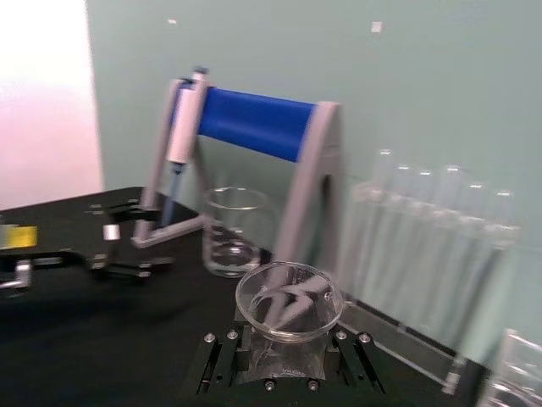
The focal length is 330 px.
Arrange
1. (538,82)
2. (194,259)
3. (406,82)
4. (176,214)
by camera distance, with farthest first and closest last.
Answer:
(176,214) → (194,259) → (406,82) → (538,82)

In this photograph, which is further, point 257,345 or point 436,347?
point 436,347

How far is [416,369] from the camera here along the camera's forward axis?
37.3 cm

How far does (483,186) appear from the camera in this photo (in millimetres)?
355

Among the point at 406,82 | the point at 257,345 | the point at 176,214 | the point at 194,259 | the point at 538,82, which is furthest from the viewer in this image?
the point at 176,214

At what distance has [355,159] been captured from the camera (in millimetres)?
449

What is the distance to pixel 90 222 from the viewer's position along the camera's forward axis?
1.131 ft

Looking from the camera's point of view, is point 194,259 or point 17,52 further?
point 17,52

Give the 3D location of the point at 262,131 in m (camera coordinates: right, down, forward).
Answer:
(-0.008, -0.090, 0.413)

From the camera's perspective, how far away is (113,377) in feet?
1.095

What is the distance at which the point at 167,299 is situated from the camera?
44.8 cm

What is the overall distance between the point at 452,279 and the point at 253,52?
429mm

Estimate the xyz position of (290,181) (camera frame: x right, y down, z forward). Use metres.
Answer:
(0.035, -0.036, 0.537)

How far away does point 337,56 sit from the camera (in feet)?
1.418

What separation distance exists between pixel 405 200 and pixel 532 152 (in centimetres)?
12.3

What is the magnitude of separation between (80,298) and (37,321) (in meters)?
0.053

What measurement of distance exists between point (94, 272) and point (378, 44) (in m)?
0.398

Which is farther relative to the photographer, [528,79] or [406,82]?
[406,82]

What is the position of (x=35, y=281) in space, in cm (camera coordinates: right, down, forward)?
(-32.5, 10.9, 45.9)

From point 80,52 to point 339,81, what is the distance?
78.0 centimetres

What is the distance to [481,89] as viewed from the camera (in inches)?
13.17

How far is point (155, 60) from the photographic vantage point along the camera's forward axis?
2.329ft

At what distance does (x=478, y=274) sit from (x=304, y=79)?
13.09 inches
